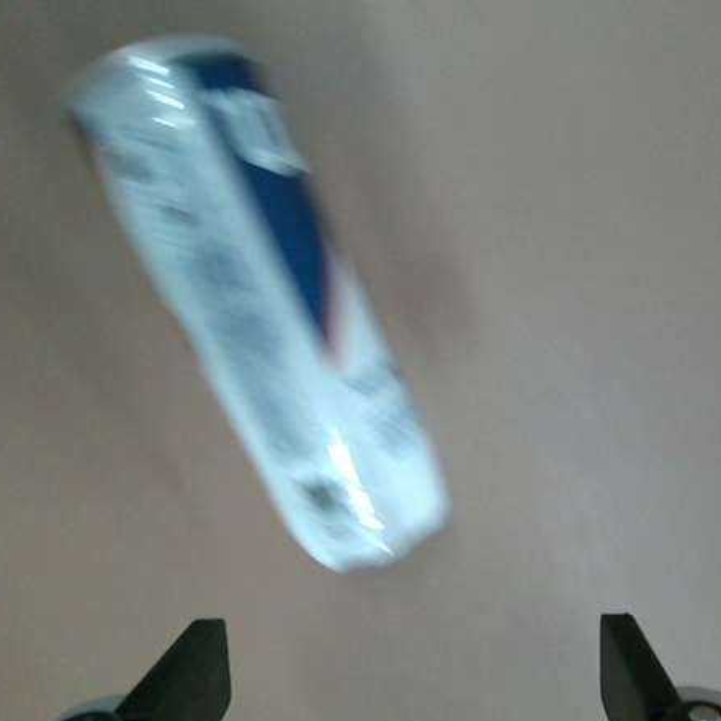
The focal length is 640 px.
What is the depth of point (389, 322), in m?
0.314
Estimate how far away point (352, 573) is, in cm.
34.2
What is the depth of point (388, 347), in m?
0.314
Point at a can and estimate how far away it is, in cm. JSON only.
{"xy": [200, 164], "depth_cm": 20.2}
